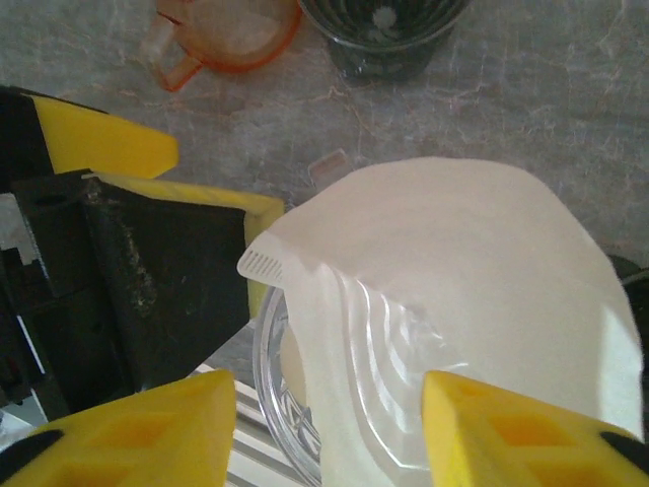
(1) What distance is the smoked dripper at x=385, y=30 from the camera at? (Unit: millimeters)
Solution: I'd say 284 mm.
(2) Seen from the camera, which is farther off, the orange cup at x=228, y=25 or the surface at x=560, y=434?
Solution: The orange cup at x=228, y=25 is further away.
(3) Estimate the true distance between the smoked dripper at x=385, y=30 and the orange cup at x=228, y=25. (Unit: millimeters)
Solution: ~119 mm
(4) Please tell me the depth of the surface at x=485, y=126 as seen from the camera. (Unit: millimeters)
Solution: 283 mm.
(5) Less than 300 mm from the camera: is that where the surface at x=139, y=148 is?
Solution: yep
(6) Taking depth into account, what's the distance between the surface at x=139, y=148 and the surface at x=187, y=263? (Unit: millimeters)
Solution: Just about 124 mm.
